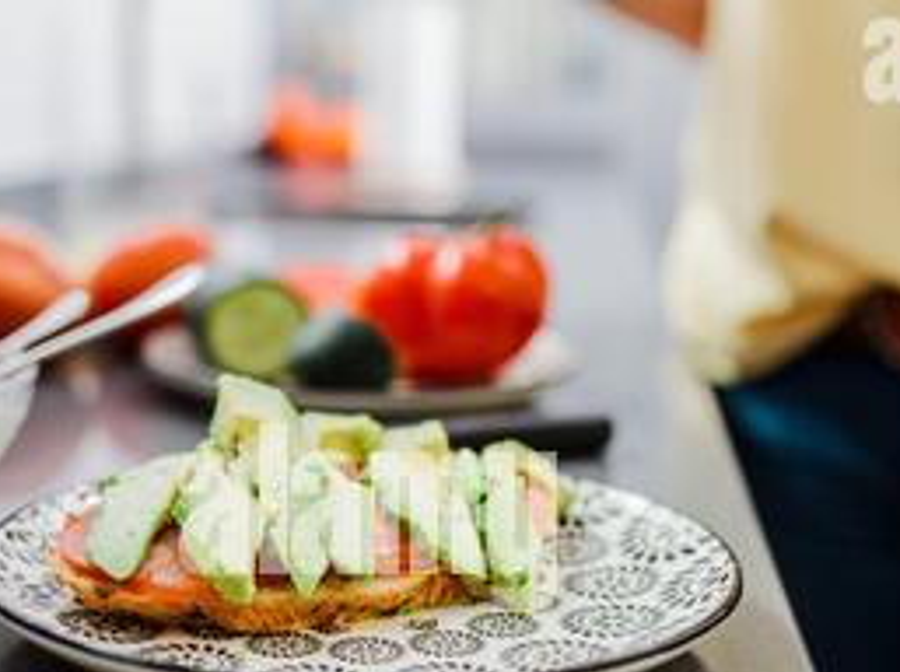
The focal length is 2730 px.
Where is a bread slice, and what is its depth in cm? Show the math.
Location: (243, 617)
Edge pixels: (57, 575), (464, 600)
Span in pixels = sqrt((464 - 57)^2 + (600 - 575)^2) = 408 px
Physical span: about 11.5 cm
Distance from the camera = focal length * physical span / span in pixels = 2730 * 11.5 / 408 = 76.9 cm
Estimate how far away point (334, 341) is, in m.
1.125
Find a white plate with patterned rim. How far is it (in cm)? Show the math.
Location: (400, 659)
Edge pixels: (8, 624), (730, 610)
Span in pixels = sqrt((730 - 8)^2 + (624 - 610)^2) = 722 px
Physical span: about 20.4 cm
Distance from the camera = focal length * physical span / span in pixels = 2730 * 20.4 / 722 = 77.1 cm
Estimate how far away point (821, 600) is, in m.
1.211
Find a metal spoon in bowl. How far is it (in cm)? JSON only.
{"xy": [99, 323], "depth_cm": 92.9}
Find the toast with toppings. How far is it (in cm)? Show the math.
Location: (309, 523)
Edge pixels: (57, 537), (565, 505)
Span in pixels = sqrt((565 - 57)^2 + (537 - 505)^2) = 509 px
Physical span: about 14.7 cm
Distance from the camera = focal length * physical span / span in pixels = 2730 * 14.7 / 509 = 78.8 cm
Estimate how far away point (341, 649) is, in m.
0.771
